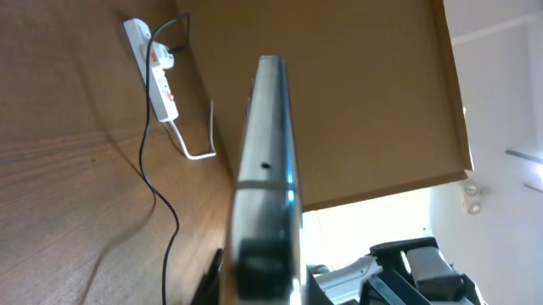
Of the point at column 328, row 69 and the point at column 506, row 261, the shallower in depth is the point at column 328, row 69.
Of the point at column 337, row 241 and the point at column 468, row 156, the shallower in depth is the point at column 468, row 156.
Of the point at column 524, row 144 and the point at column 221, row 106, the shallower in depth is the point at column 221, row 106.
